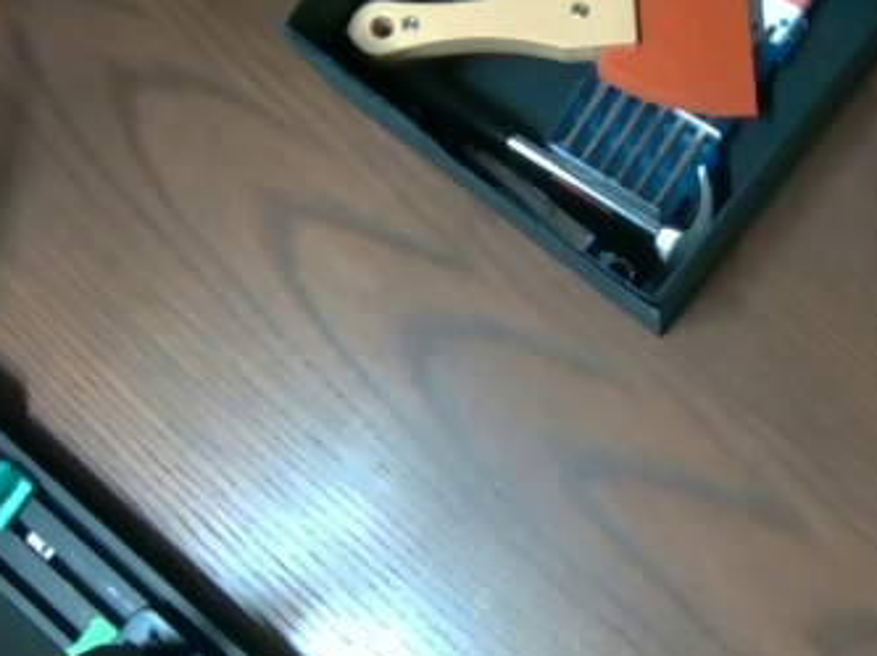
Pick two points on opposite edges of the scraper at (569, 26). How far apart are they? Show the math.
Real size ≈ 17.7 cm
Edge pixels: (351, 26), (751, 26)
Apparent size = 751 − 351 = 400 px
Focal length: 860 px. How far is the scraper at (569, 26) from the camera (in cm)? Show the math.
Distance = focal length × real size ÷ apparent size = 860 × 17.7 ÷ 400 = 38.1 cm
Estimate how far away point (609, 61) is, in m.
0.375
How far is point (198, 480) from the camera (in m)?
0.428
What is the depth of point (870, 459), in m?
0.390
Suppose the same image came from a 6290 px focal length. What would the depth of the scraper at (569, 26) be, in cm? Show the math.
Distance = focal length × real size ÷ apparent size = 6290 × 17.7 ÷ 400 = 278.3 cm
